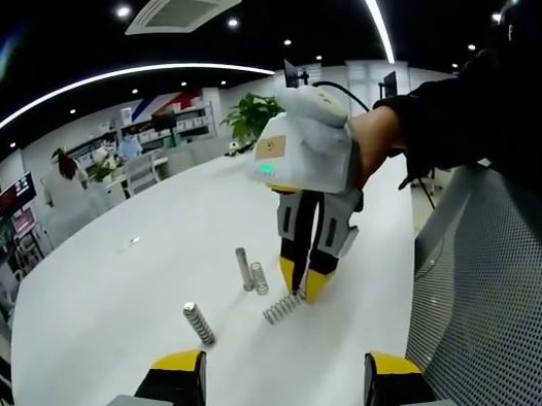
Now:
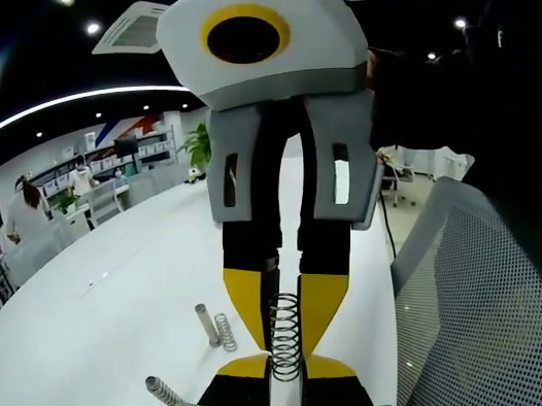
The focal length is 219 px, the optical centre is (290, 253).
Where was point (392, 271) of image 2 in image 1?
[415, 243]
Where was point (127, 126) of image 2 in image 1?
[164, 101]
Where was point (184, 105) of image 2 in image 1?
[223, 82]
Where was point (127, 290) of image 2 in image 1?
[168, 244]
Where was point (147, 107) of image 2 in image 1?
[185, 83]
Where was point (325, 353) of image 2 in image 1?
[345, 303]
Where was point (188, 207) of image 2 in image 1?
[227, 177]
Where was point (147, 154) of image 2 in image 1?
[186, 128]
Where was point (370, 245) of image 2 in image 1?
[398, 219]
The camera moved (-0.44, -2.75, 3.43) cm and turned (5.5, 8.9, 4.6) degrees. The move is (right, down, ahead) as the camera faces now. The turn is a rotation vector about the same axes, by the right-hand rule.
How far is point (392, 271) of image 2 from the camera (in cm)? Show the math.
Same point in image 1: (415, 243)
Lens distortion: too large to triangulate
Estimated depth ≈ 33.2 cm
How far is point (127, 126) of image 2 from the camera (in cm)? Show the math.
Same point in image 1: (164, 101)
Lens distortion: too large to triangulate
Estimated depth ≈ 368.4 cm
